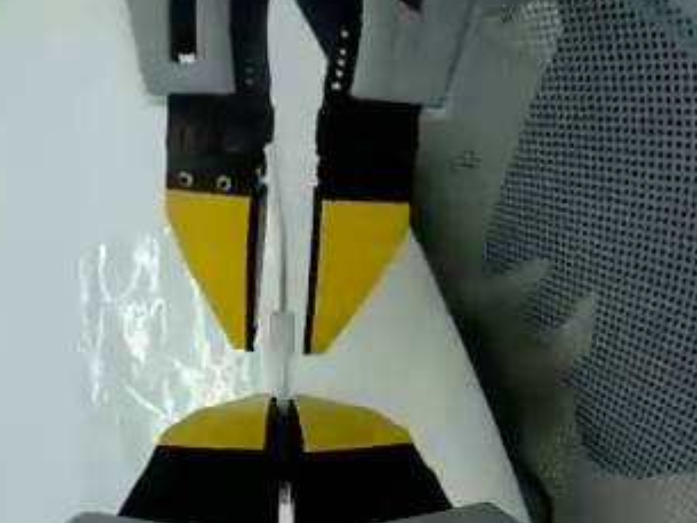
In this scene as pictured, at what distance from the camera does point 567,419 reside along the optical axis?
0.219 meters

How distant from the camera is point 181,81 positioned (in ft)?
0.328

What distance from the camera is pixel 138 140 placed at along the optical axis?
0.327m

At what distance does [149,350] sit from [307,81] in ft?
0.680

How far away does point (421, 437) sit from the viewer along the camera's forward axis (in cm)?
22.4

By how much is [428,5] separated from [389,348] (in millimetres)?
179

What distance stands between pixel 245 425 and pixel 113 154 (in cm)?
30.0

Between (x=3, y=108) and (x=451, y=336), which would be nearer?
(x=451, y=336)

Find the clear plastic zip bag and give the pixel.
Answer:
[142,302]

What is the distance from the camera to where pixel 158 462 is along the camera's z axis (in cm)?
7.9

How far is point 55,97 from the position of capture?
1.220 feet

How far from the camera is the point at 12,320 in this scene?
28.2cm

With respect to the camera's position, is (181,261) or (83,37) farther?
(83,37)

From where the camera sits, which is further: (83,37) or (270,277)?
(83,37)

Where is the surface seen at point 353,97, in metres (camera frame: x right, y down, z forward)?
(0.002, -0.037, 0.105)

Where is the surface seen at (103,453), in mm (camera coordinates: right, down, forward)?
(-133, 117, 239)

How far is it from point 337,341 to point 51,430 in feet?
0.610

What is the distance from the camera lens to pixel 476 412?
22.3cm
